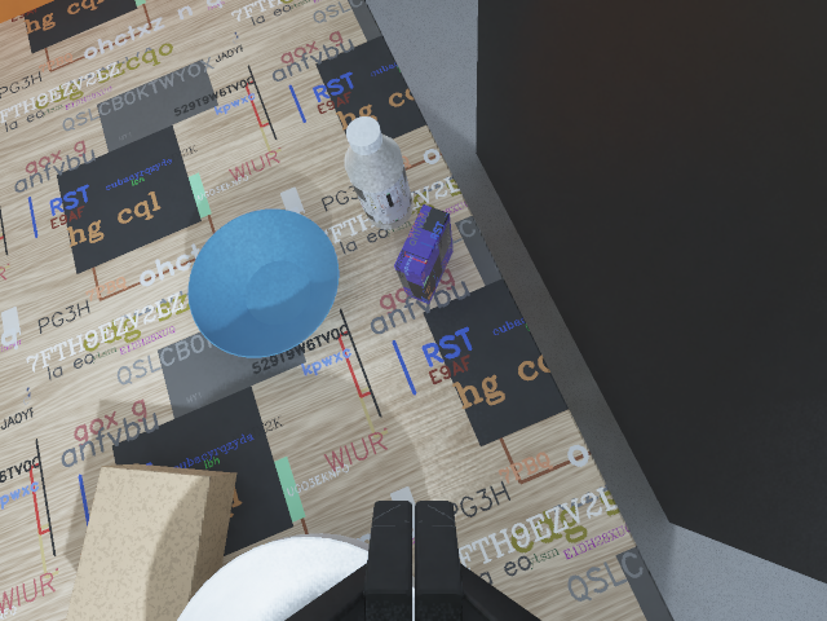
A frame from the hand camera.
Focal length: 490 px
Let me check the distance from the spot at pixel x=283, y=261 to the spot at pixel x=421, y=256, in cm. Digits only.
19.2

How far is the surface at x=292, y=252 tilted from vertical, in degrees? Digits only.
53

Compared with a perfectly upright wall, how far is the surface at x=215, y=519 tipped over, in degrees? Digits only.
0

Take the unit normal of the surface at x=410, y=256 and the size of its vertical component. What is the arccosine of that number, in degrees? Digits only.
0

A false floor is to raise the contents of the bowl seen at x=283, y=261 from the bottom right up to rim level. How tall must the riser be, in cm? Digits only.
4.1

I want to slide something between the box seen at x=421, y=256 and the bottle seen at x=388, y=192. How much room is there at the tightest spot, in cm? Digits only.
3.9

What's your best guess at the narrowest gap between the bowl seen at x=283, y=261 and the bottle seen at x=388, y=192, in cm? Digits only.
4.9

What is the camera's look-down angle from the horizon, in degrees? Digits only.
73

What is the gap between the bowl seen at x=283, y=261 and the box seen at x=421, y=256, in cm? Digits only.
6.4

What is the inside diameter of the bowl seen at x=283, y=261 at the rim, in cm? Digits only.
15.9

